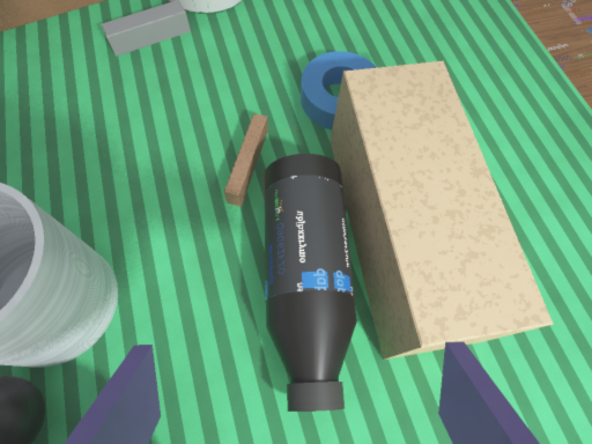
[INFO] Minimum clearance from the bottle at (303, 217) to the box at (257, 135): 1.4 centimetres
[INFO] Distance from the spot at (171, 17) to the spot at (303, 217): 22.3 centimetres
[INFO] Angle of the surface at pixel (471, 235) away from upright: 90 deg
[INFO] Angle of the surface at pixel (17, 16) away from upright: 0 deg
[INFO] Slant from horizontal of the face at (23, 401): 65 deg
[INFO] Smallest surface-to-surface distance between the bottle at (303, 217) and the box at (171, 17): 17.3 centimetres
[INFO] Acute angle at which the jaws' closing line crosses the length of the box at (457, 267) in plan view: 81 deg
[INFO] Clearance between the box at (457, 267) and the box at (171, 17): 16.3 centimetres
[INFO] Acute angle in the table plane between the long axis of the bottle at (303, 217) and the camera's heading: 7 deg
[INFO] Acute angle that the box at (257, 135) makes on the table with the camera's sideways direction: 75 deg
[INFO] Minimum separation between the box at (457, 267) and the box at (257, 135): 4.9 centimetres
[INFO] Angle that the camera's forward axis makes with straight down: 24 deg
